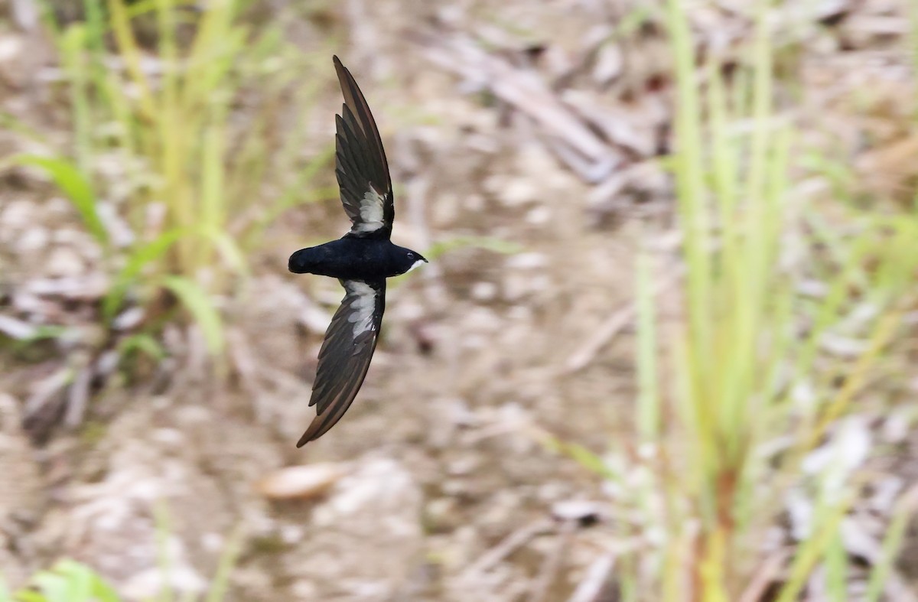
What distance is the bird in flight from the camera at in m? 1.25
